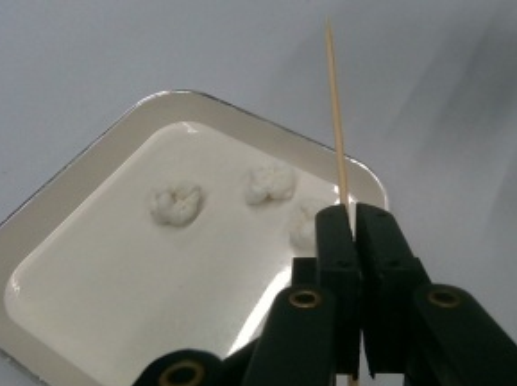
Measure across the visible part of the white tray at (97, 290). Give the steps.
Real size ≈ 15.2 cm
Edges: (27, 370), (289, 132)
Apparent size = sqrt((289 - 27)^2 + (370 - 132)^2) = 354 px
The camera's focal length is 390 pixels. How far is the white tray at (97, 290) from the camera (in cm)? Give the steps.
Depth = focal length * real size / apparent size = 390 * 15.2 / 354 = 16.7 cm
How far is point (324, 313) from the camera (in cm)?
6.5
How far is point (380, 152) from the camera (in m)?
0.223
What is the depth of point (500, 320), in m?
0.174
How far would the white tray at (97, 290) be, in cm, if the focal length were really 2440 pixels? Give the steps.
Depth = focal length * real size / apparent size = 2440 * 15.2 / 354 = 104.8 cm
